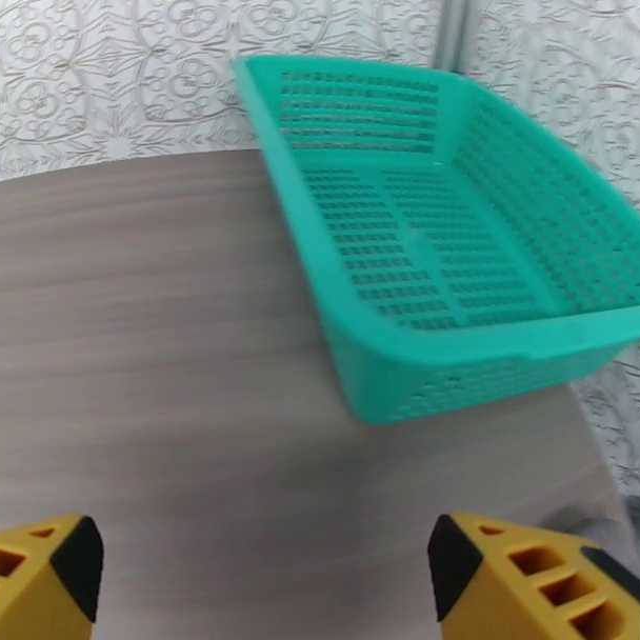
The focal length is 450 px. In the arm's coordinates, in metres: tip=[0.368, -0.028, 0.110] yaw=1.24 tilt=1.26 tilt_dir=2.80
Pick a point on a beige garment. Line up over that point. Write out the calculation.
Beige garment: at (93, 341)
Going straight down, the gripper lands at: (276, 603)
Gap right in the image ≈ -0.108 m
Gap up in the image ≈ 0.140 m
Image right, in the arm's axes = (cos(yaw), sin(yaw)) = (cos(1.24), sin(1.24)) = (0.325, 0.946)
Image up, in the arm's axes = (-sin(yaw), cos(yaw)) = (-0.946, 0.325)
Move = gap right · image right + gap up · image up = -0.108 · (0.325, 0.946) + 0.140 · (-0.946, 0.325) = (-0.168, -0.057) m
New position = tip + move = (0.368, -0.028) + (-0.168, -0.057) = (0.200, -0.085) m
Distance to move = √((-0.168)² + (-0.057)²) = 0.177 m
Lined up to begin with (within 0.02 m)? 0.177 ≥ 0.02, so no
